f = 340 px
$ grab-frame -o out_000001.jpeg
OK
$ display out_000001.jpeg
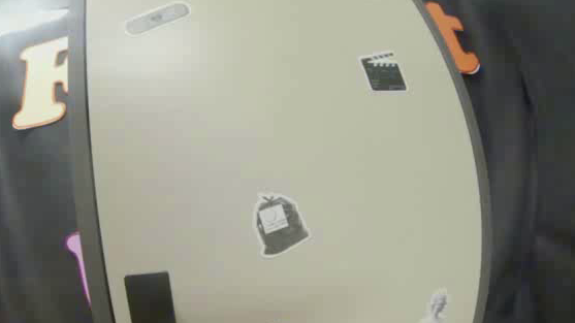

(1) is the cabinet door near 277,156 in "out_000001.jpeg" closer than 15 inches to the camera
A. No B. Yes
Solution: B
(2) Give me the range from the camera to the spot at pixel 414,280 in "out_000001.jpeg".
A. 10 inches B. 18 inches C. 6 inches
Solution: A
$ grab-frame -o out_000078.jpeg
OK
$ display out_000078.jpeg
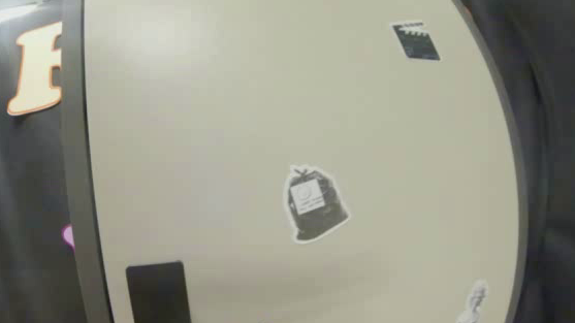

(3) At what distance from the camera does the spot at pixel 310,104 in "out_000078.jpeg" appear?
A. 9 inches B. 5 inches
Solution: A
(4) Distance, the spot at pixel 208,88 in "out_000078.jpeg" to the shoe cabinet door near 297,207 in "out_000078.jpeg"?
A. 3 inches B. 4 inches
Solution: B
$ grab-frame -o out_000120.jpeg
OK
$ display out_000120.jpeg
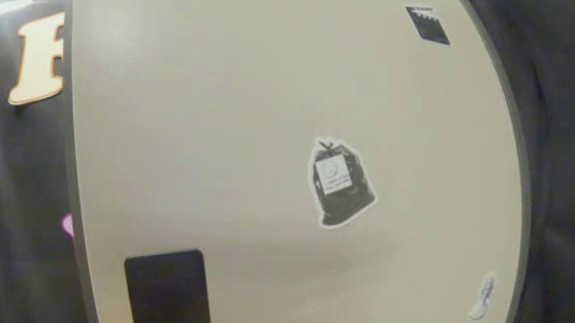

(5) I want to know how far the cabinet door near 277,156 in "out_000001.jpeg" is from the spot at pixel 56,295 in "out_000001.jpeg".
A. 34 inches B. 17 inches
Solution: A
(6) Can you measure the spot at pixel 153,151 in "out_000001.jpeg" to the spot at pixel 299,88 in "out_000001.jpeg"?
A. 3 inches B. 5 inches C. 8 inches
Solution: B
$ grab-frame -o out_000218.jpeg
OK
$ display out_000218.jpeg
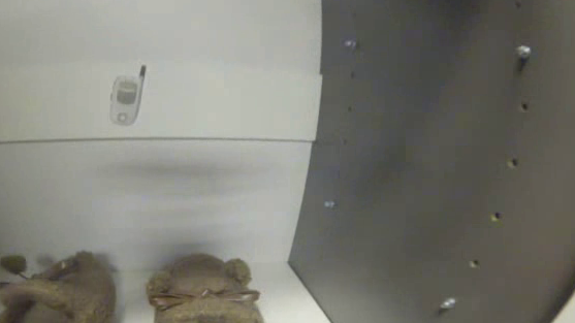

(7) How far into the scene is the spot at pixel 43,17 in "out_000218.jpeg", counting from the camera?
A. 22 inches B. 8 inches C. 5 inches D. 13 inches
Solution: B
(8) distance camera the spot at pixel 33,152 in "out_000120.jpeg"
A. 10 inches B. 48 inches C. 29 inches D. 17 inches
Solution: C
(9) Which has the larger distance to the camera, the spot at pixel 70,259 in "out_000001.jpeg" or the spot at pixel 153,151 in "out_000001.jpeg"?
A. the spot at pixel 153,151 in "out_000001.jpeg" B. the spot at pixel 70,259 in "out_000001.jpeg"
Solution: B
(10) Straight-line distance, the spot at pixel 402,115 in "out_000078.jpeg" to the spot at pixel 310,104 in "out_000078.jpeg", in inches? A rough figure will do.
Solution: 3 inches
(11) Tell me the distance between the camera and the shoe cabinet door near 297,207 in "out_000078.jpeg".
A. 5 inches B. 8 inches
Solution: B
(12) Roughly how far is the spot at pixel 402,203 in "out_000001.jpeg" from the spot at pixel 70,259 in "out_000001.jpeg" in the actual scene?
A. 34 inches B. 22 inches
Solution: A
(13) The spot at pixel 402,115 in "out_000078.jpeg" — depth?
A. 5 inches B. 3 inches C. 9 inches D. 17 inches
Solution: C
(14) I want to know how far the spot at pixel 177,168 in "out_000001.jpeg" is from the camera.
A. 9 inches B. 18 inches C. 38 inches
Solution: A
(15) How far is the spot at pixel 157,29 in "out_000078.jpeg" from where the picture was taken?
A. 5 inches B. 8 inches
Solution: B
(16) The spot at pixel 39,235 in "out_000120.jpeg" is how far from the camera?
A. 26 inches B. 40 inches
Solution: A
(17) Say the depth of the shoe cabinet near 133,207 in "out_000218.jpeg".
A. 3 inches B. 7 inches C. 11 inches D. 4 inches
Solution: C
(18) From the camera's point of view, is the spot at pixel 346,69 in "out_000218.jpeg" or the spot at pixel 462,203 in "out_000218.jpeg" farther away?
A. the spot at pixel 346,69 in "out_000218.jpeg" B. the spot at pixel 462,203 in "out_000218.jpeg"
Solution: A
